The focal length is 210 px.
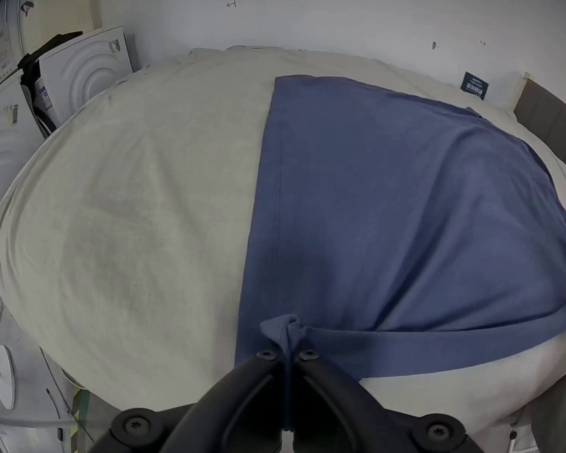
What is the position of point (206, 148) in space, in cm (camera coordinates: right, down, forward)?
(-8.0, -8.3, 21.0)

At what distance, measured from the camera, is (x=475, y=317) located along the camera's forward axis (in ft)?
0.36

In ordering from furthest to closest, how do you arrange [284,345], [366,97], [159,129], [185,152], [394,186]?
[366,97]
[159,129]
[185,152]
[394,186]
[284,345]

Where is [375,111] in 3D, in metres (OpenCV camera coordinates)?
(0.133, -0.173, 0.272)

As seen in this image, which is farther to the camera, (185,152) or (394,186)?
(185,152)

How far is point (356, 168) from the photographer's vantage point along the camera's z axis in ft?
0.62

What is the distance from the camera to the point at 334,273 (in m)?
0.13

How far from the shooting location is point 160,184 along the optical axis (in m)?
0.18

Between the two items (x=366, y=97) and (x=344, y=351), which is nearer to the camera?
(x=344, y=351)

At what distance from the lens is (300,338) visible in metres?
0.10

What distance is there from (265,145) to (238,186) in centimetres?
6.4

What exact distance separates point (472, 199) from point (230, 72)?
0.51 metres

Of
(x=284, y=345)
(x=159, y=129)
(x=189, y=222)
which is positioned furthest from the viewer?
(x=159, y=129)

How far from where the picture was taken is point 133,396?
7.9 cm

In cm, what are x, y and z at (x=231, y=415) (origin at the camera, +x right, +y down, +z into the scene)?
(-1.6, 5.5, 4.6)

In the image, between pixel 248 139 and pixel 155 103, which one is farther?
pixel 155 103

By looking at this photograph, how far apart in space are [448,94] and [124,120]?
0.86 metres

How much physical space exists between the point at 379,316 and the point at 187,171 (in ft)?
0.65

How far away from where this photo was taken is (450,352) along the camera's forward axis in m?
0.10

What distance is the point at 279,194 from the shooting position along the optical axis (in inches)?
6.61

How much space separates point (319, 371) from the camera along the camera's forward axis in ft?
0.22

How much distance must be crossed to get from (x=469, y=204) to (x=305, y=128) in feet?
0.65

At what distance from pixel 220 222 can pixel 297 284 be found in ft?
0.23
